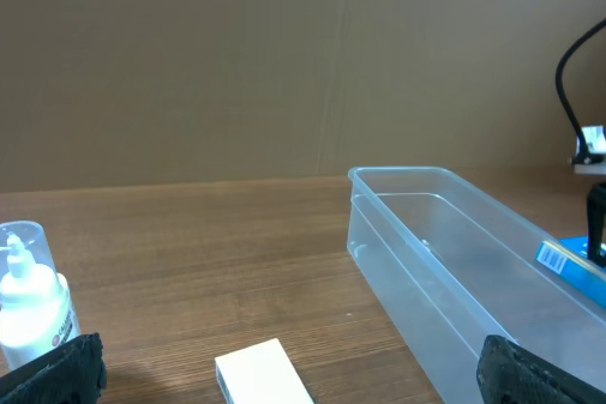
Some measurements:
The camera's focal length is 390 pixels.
<question>Where is the white-green box at x=268, y=384 relative to my fingertips, in my own frame?
Options: 2 cm left, 15 cm up and 12 cm forward | 2 cm left, 15 cm down and 12 cm forward</question>
<answer>2 cm left, 15 cm down and 12 cm forward</answer>
<question>Is the lozenge box at x=604, y=275 beyond where the jaws end up after a 13 cm advance along their pointing direction?
Options: Yes | No</question>
<answer>Yes</answer>
<question>Figure out the distance from the fingertips to the container at x=473, y=276.
Options: 39 cm | 60 cm</question>
<answer>39 cm</answer>
<question>Is the gripper more to the left than the lozenge box at x=604, y=275 is?
Options: No | Yes</question>
<answer>Yes</answer>
